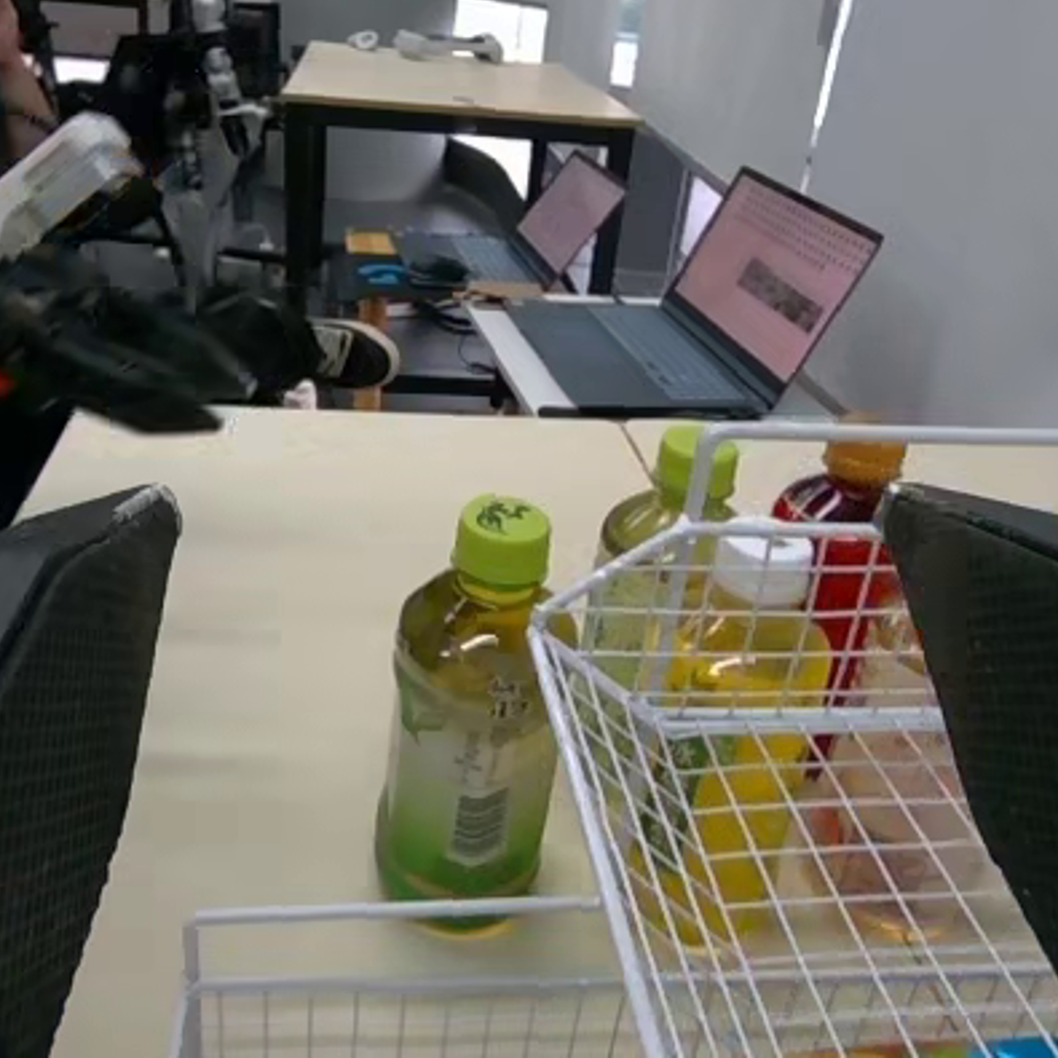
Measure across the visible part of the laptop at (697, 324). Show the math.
True size ~ 33.4 cm
Edges: (570, 398), (865, 228)
Size in the image = sqrt((865 - 570)**2 + (398 - 228)**2) = 340 px
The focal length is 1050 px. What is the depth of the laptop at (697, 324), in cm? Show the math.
Distance from the camera = focal length * true size / size in the image = 1050 * 33.4 / 340 = 103.1 cm
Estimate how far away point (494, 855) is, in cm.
35.5
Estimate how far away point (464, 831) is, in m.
0.35
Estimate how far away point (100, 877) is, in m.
0.08
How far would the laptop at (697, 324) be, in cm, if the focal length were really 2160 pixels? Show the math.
Distance from the camera = focal length * true size / size in the image = 2160 * 33.4 / 340 = 212.2 cm
